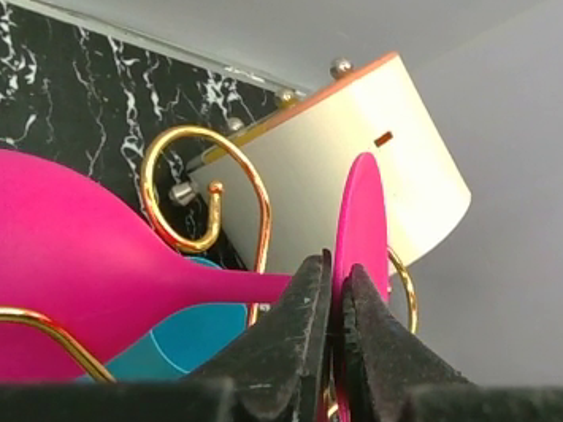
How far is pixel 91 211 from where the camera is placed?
0.589 feet

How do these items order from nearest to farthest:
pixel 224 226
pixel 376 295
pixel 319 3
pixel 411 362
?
pixel 411 362 < pixel 376 295 < pixel 224 226 < pixel 319 3

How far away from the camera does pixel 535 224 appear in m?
0.780

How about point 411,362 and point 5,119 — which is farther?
point 5,119

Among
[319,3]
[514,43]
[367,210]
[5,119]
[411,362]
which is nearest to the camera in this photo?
[411,362]

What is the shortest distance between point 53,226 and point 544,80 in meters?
0.769

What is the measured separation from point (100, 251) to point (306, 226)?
1.248 ft

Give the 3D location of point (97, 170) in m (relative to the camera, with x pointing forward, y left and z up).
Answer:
(0.609, 0.174, 0.039)

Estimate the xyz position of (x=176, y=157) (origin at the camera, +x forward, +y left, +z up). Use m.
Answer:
(0.689, 0.112, 0.058)

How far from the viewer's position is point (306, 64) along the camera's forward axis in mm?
876

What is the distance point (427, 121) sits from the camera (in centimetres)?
59.1

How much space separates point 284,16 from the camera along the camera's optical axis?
2.509 ft

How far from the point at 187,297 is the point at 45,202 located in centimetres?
4.7

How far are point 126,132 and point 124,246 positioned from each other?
495mm

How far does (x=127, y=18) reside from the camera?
27.56 inches

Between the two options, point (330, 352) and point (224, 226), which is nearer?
point (330, 352)

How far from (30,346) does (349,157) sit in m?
0.384

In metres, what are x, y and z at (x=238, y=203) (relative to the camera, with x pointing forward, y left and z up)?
(0.577, 0.038, 0.007)

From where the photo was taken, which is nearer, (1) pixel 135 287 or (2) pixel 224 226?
(1) pixel 135 287

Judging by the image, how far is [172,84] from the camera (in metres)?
0.725

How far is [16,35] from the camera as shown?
59.6cm

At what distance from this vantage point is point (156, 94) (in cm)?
69.9

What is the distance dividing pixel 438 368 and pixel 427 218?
479 mm
